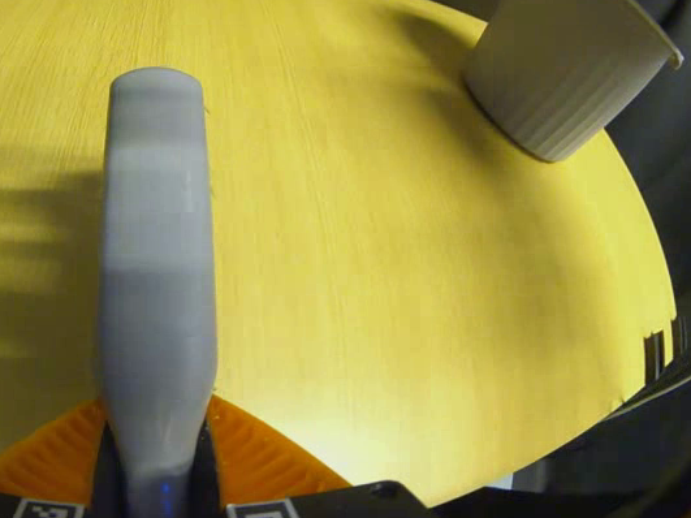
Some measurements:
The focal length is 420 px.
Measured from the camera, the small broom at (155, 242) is 107 millimetres away.
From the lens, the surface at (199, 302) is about 110 millimetres away.
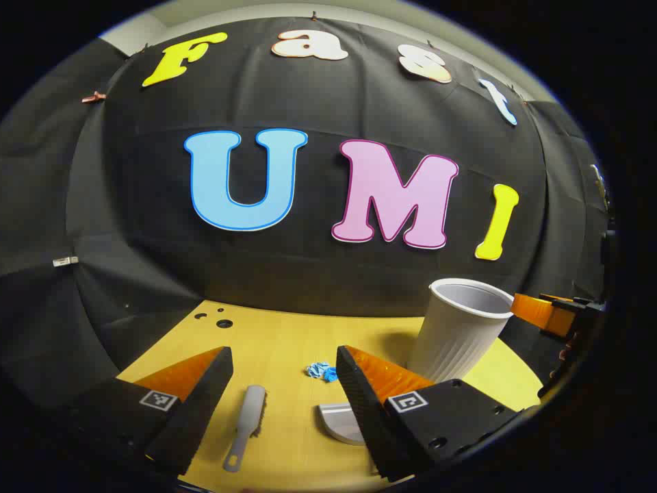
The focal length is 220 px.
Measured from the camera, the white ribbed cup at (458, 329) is 323 millimetres away.
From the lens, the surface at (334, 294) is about 658 millimetres away.
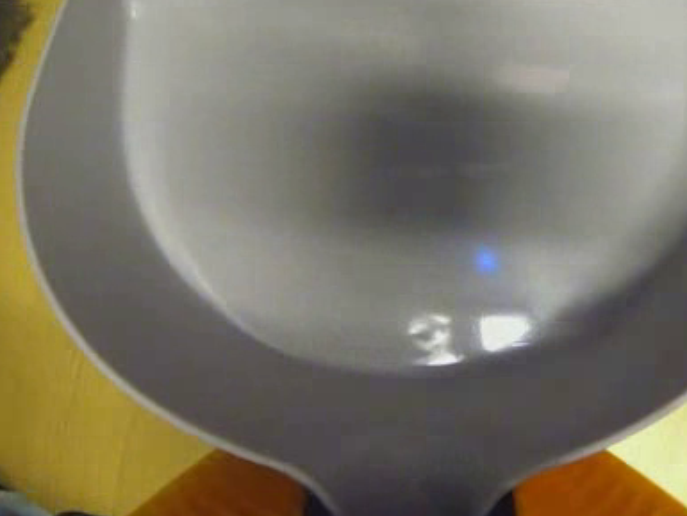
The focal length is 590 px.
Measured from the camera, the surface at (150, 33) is 170 millimetres away.
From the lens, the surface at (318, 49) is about 160 millimetres away.
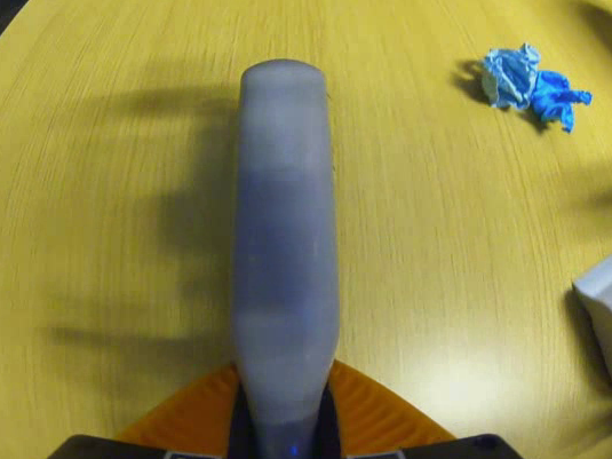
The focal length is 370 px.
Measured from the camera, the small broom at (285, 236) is 116 millimetres away.
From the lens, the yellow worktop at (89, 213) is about 174 millimetres away.
